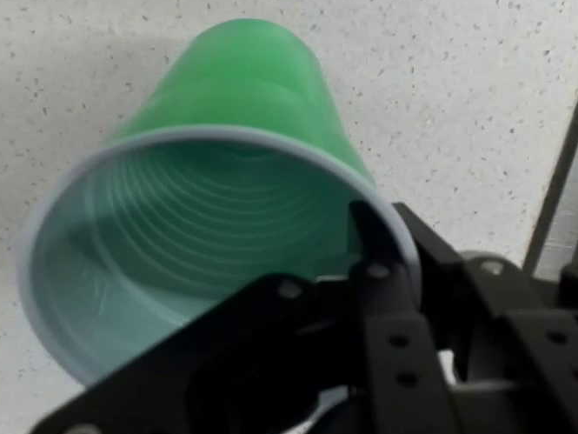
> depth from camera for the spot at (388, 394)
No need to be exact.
0.09 m
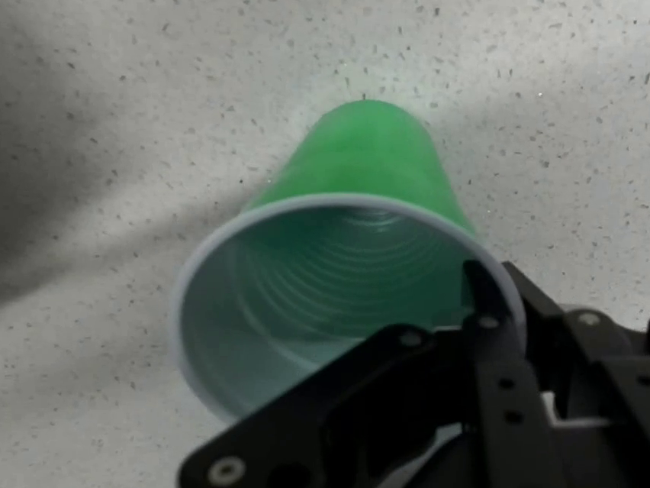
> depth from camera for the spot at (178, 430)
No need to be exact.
0.32 m
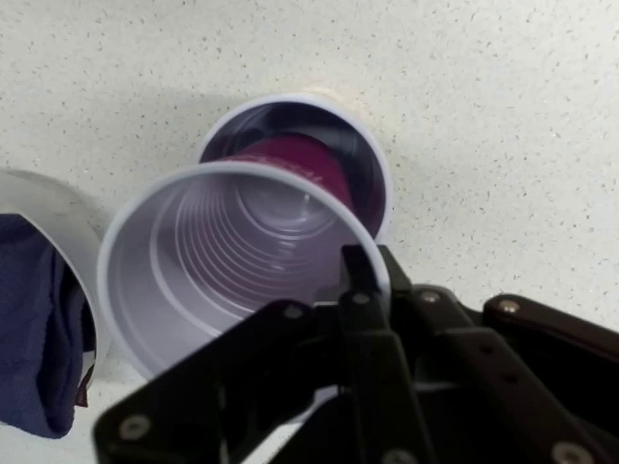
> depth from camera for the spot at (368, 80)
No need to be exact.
0.32 m
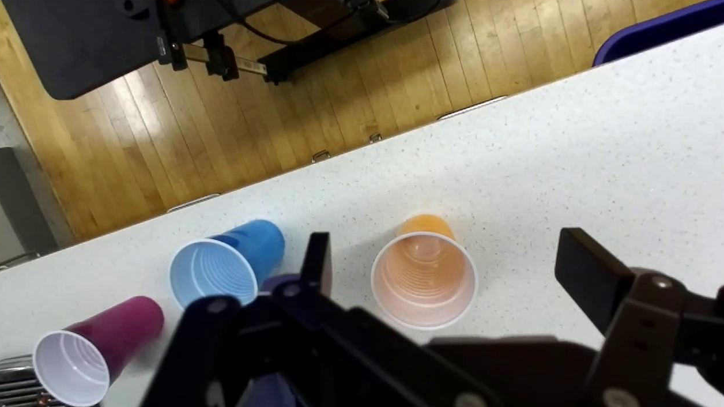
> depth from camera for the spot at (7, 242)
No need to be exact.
1.41 m
